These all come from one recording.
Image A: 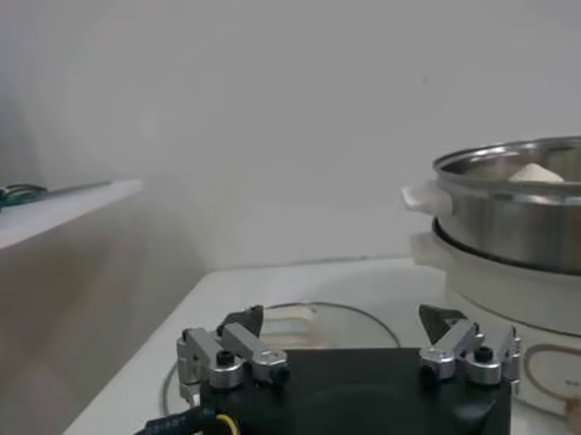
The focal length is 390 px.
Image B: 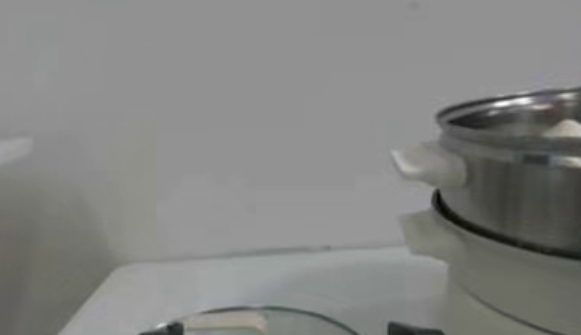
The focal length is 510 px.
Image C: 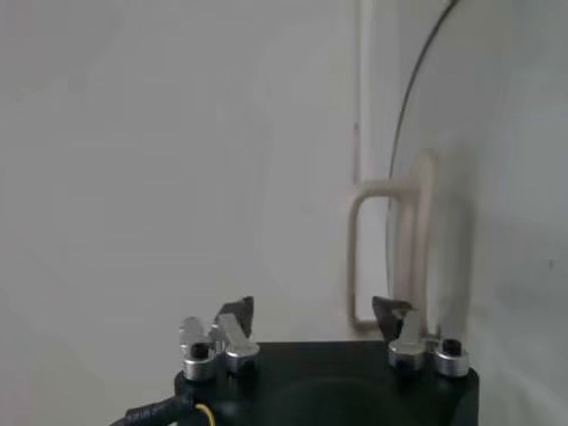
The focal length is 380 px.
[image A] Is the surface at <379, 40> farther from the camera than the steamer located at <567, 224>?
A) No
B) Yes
B
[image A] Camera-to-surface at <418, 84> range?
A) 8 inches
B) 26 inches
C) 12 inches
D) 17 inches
B
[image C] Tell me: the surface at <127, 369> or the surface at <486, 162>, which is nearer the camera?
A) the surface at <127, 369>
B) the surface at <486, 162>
B
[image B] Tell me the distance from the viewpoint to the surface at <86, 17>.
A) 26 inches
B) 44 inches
A
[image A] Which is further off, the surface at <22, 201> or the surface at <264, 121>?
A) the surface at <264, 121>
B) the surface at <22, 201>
A
